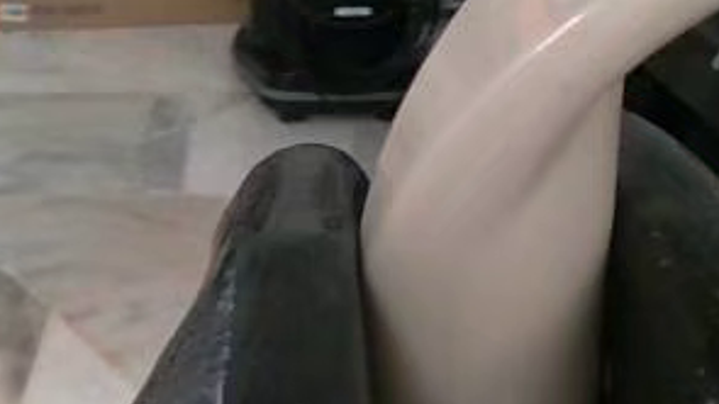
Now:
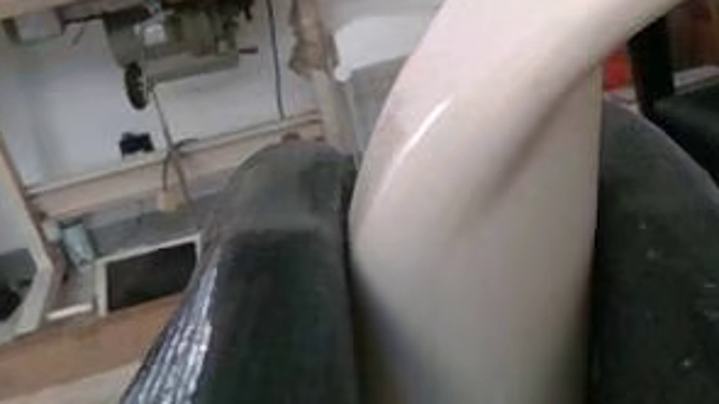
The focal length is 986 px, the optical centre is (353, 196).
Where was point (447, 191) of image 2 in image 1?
moved
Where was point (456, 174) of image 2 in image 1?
moved
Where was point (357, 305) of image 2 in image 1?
on the gripper
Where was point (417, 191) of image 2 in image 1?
moved
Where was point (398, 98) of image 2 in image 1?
moved
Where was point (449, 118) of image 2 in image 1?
moved
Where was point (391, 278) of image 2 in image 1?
moved
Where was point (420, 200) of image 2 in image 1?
moved
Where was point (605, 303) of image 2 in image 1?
on the gripper
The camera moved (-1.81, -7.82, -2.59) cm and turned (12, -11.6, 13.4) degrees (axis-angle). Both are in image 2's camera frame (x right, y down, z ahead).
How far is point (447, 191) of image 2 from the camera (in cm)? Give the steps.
Same point in image 1: it moved, so can't triangulate
Estimated depth: about 6.5 cm
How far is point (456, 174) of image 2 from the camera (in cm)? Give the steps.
Same point in image 1: it moved, so can't triangulate
Estimated depth: about 6.4 cm
